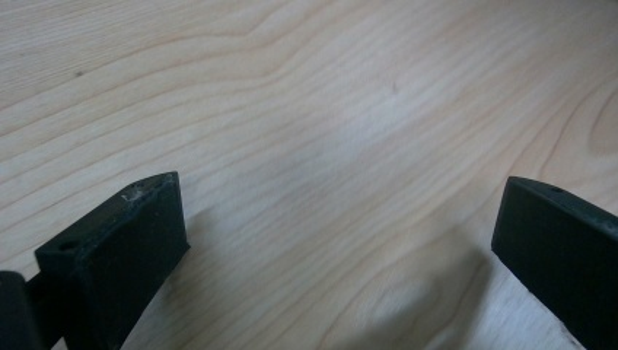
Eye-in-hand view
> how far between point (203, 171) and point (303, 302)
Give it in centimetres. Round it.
The straight-line distance between point (203, 171) and point (303, 302) is 5 cm.
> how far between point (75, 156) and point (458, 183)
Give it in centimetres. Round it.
The straight-line distance between point (75, 156) and point (458, 183) is 13 cm.
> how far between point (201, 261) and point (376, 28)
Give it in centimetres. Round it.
The straight-line distance between point (201, 261) and point (376, 28) is 12 cm.
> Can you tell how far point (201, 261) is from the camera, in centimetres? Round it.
Point (201, 261) sits 9 cm from the camera.
